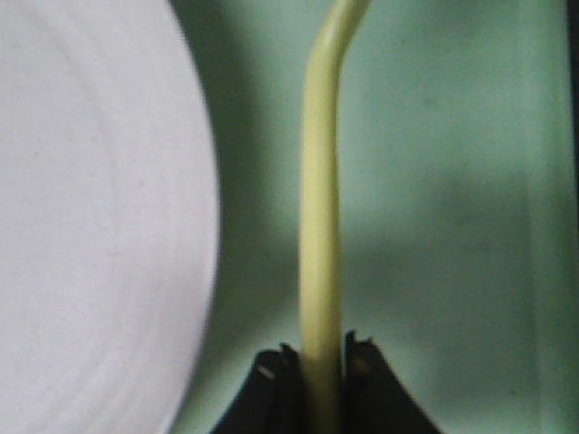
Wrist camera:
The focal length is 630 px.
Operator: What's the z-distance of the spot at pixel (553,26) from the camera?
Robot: About 154 mm
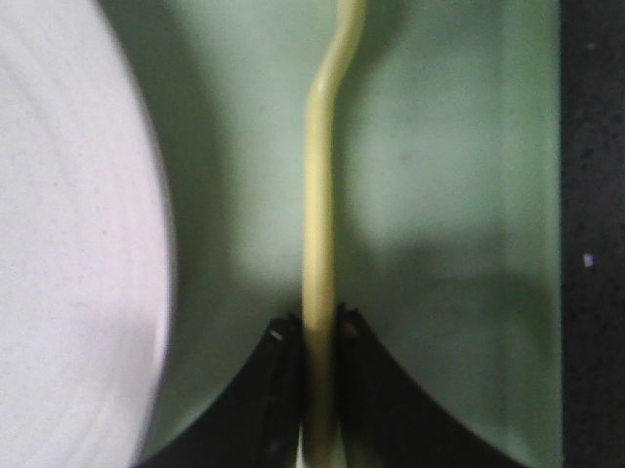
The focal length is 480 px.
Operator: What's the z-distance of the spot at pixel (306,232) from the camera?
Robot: About 116 mm
